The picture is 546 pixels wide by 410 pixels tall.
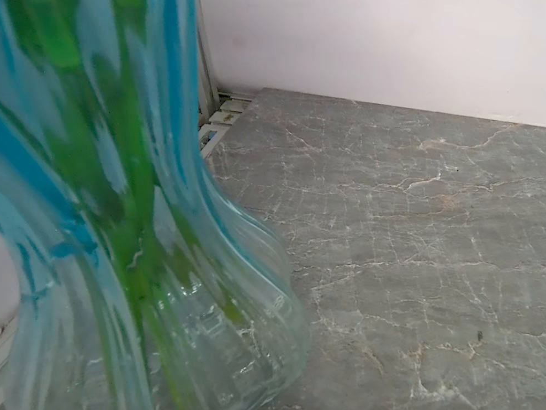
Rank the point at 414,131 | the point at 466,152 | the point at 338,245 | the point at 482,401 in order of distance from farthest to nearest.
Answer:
the point at 414,131
the point at 466,152
the point at 338,245
the point at 482,401

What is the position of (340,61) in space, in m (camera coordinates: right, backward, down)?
(0.082, -0.445, -0.156)

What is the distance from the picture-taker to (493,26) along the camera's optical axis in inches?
14.07

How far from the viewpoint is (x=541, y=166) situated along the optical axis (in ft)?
1.02

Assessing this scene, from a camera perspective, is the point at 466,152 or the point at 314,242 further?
the point at 466,152

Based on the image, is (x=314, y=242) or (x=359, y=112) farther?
(x=359, y=112)

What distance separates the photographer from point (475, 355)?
0.19 metres

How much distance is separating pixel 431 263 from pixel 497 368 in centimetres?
8.0

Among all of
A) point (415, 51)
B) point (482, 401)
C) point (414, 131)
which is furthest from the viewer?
point (415, 51)

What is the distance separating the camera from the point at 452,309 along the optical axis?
21.3 cm

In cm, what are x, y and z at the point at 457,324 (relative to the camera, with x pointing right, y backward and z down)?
(11.3, -20.6, 6.9)

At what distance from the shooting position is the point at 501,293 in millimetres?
216

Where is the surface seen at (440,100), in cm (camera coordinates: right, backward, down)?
(19.8, -41.6, -11.7)

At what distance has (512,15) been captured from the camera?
0.34m

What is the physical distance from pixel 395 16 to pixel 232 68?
20.7 cm

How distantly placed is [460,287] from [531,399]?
7.7 cm

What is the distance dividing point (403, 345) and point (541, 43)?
1.126 ft

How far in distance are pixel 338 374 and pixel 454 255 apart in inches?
4.68

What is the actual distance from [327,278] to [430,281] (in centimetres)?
7.0

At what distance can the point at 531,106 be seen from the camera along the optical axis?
37.5 centimetres

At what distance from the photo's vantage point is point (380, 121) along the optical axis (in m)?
0.40

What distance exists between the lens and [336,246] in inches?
10.62

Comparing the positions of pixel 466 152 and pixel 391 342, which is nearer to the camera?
pixel 391 342
